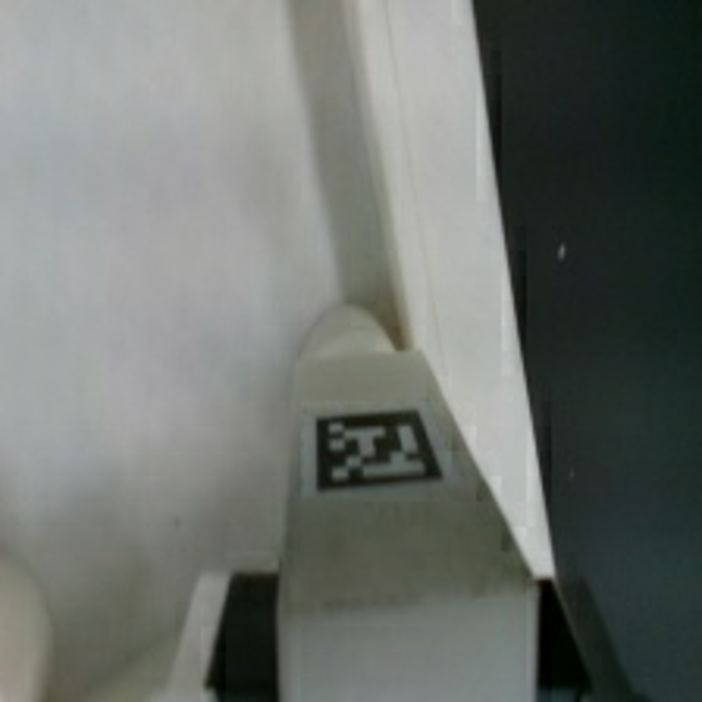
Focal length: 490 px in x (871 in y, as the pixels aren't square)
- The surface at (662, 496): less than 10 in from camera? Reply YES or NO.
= YES.
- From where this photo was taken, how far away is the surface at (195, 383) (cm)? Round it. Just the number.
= 15
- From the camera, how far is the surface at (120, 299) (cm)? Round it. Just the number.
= 14
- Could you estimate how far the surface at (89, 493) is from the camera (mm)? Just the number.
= 146
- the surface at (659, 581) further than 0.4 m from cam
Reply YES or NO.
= NO.
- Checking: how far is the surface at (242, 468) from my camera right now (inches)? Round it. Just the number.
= 6
